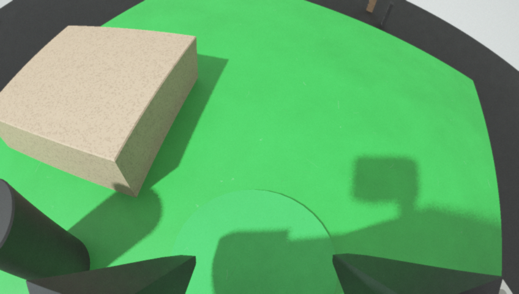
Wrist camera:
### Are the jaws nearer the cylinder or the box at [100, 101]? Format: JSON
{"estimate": "cylinder"}

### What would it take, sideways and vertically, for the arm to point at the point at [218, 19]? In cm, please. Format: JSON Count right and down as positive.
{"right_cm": -5.5, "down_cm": -21.3}

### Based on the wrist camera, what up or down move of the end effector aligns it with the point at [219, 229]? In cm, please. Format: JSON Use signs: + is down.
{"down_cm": -0.3}

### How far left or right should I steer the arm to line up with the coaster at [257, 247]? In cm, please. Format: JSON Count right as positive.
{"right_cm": -0.4}

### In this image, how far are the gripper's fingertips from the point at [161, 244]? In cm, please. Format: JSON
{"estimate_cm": 6.8}

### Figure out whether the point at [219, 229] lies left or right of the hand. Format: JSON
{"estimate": "left"}

